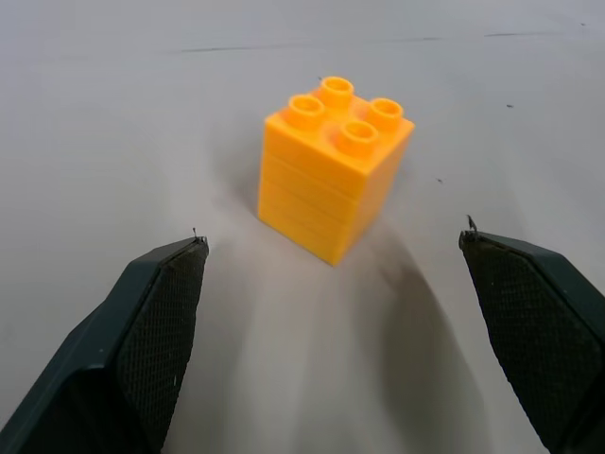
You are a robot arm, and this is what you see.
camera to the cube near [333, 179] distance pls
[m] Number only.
0.096

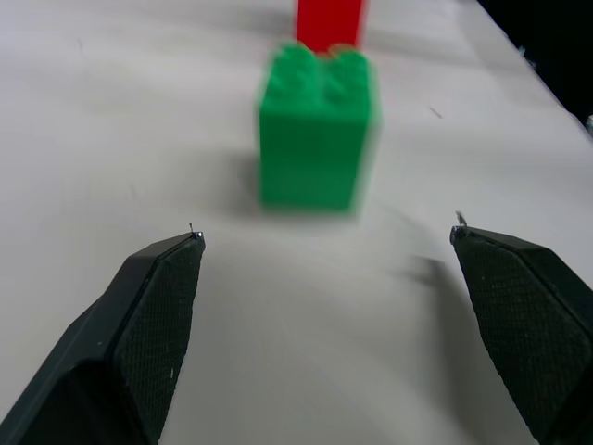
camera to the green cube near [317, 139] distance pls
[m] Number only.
0.092

